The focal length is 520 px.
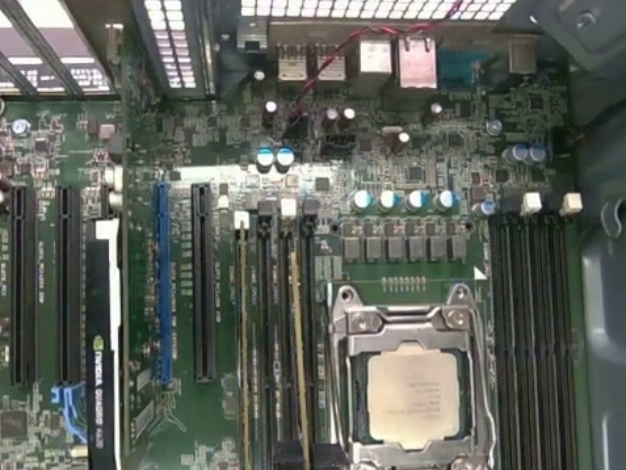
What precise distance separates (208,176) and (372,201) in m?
0.079

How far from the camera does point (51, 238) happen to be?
0.231m

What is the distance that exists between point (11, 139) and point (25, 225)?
0.042m

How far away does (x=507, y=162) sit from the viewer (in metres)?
0.267

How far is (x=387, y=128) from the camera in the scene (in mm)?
259

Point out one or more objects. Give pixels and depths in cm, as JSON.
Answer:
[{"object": "CPU socket", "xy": [415, 398], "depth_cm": 23.9}, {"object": "black card", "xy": [103, 353], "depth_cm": 16.4}]

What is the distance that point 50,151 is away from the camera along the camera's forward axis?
0.237m

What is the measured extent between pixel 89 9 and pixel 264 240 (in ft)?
0.384

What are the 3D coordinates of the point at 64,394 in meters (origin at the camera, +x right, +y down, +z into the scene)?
(-0.106, 0.068, 0.210)

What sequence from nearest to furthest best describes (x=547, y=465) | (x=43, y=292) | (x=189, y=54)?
(x=189, y=54), (x=43, y=292), (x=547, y=465)

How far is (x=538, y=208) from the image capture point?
0.247 metres

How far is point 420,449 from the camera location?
23.8 cm

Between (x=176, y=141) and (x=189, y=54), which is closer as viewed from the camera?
(x=189, y=54)

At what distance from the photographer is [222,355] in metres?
0.236

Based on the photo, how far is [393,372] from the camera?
239mm

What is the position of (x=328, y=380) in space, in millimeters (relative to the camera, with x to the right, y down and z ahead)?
(7, 68, 240)

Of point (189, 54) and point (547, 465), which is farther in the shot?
point (547, 465)

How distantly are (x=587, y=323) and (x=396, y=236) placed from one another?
4.16 inches
